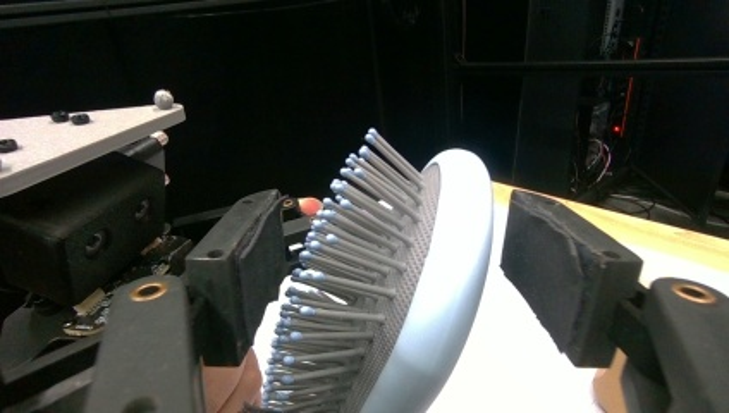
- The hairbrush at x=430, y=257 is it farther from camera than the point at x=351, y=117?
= Nope
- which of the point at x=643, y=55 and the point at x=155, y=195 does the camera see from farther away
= point at x=643, y=55
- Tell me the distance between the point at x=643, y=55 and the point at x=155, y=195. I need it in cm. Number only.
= 203.6
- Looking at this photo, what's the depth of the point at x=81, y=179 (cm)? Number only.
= 11.7
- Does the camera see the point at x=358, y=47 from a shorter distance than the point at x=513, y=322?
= Nope
